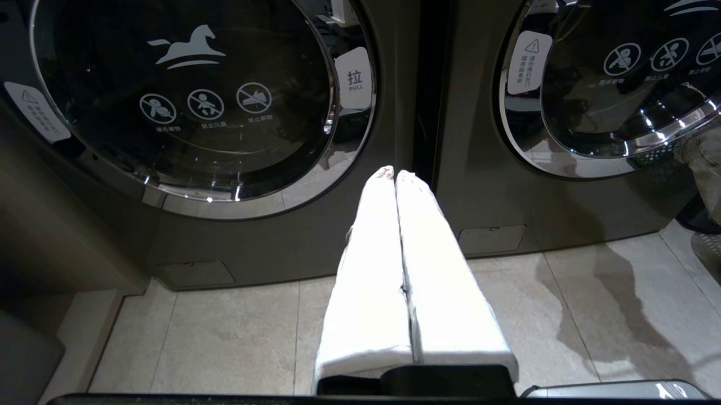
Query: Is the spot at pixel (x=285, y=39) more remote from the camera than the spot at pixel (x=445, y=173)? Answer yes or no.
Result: No.
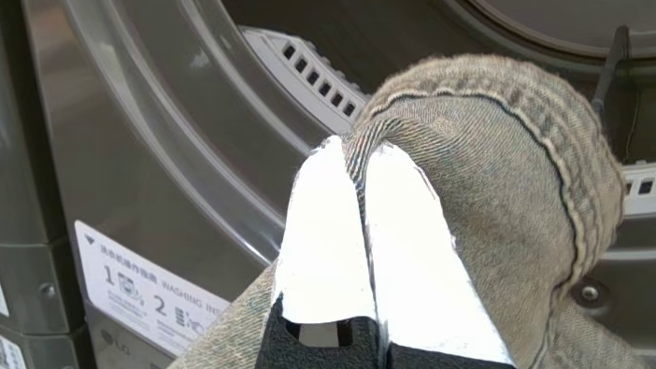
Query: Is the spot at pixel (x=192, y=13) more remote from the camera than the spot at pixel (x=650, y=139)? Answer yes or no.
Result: No.
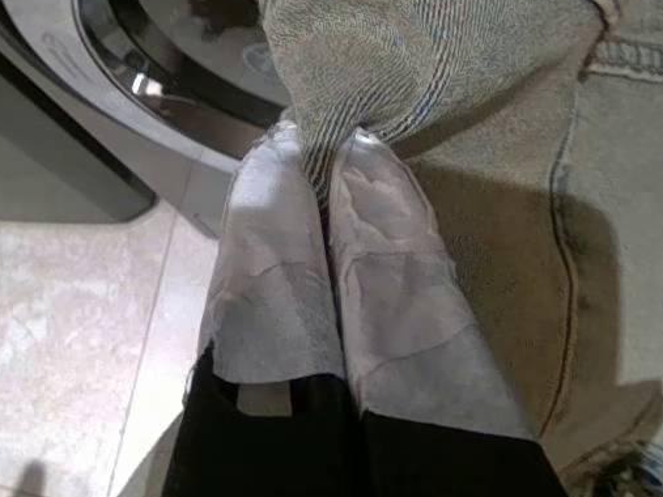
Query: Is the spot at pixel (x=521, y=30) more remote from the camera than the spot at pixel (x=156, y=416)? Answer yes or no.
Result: No.
